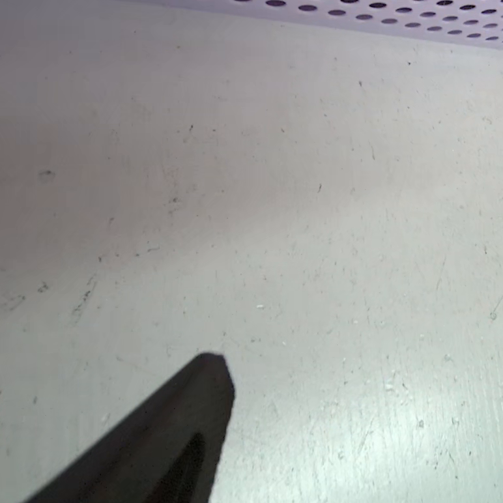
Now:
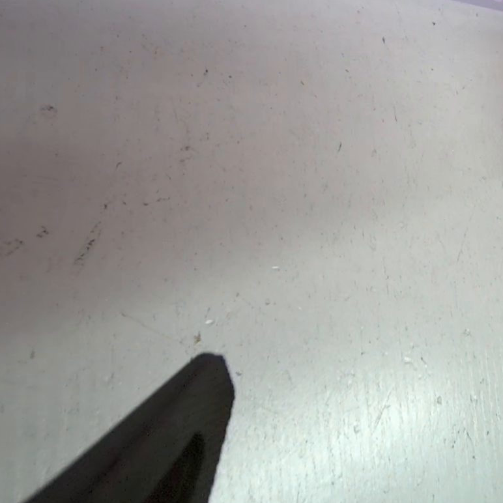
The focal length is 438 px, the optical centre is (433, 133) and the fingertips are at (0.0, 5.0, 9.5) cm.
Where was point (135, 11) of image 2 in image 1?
[124, 77]
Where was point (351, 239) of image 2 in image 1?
[332, 275]
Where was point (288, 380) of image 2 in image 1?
[274, 412]
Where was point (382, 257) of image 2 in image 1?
[363, 290]
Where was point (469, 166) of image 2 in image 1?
[446, 197]
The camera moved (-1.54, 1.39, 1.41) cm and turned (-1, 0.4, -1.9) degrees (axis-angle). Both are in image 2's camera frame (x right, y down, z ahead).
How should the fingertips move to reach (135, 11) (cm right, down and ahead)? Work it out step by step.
Match in image 1: (124, 77)
Lens distortion: small, but non-square pixels can throw off triangulation
Depth ≈ 16.5 cm
Right of the camera ≈ -11.2 cm
Down from the camera ≈ -4.3 cm
Offset = (right, down, depth) − fingertips = (-11.2, -4.3, 16.5) − (0.0, 5.0, 9.5) = (-11.2, -9.3, 7.0) cm
If I closed now, would that point be between the fingertips? no
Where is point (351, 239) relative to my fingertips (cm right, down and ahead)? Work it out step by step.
Match in image 1: (332, 275)
Lens distortion: small
Without the rotation = (332, 275) rotated by (1, -0.4, 1.9) degrees = (325, 263)
Disparity in x = 325 − 351 = -26 px
Pixels from centre = 325 − 433 = -108 px
Depth = (focal length × move right − pixels from centre × move ahead) / disparity = (438 × (-1.54) − (-108) × 1.41) / (-26) = (-674.52 − (-152.28)) / (-26) = -522.24 / (-26) = 20.1 cm
Right of the camera ≈ -3.8 cm
Down from the camera ≈ 4.6 cm
Offset = (right, down, depth) − fingertips = (-3.8, 4.6, 20.1) − (0.0, 5.0, 9.5) = (-3.8, -0.4, 10.6) cm
If I closed now, would that point be between the fingertips? no
